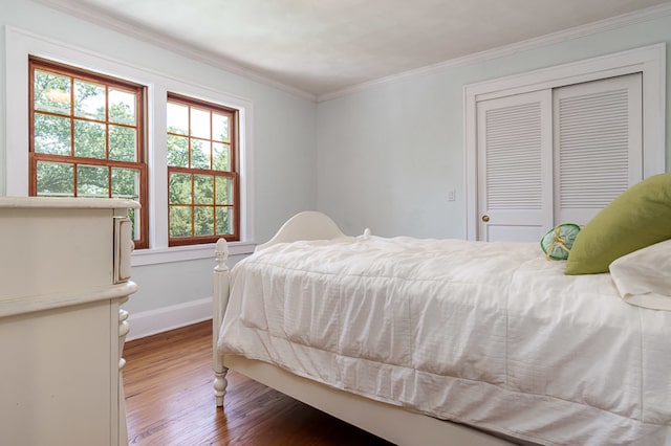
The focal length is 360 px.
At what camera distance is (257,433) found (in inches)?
62.5

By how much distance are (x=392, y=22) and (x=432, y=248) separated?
1.88m

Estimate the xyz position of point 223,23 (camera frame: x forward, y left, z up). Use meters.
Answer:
(2.79, 0.86, 1.53)

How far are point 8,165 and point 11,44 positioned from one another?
76 cm

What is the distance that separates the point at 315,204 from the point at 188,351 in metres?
2.49

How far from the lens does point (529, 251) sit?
1726 mm

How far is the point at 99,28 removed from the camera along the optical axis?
2.69 metres

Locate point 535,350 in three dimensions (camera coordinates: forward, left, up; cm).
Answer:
(92, -50, -32)

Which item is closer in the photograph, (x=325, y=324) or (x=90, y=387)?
(x=90, y=387)

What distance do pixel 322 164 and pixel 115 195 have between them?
240 centimetres

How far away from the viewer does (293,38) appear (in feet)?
10.0

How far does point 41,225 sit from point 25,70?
2397mm

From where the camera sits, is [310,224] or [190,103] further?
[190,103]

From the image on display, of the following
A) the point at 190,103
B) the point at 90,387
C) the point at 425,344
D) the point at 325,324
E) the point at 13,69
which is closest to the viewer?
the point at 90,387

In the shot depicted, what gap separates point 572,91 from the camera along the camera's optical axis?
10.0 ft

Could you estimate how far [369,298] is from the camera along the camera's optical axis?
4.13ft

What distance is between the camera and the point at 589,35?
115 inches

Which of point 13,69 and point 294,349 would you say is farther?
point 13,69

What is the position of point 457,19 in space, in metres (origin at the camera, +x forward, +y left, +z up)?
(2.77, -0.93, 1.55)

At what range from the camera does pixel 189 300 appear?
10.8 feet

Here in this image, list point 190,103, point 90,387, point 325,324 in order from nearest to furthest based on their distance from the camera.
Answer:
point 90,387
point 325,324
point 190,103

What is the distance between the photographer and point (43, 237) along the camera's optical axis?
2.32 feet

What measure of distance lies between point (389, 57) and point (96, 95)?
2.49 metres
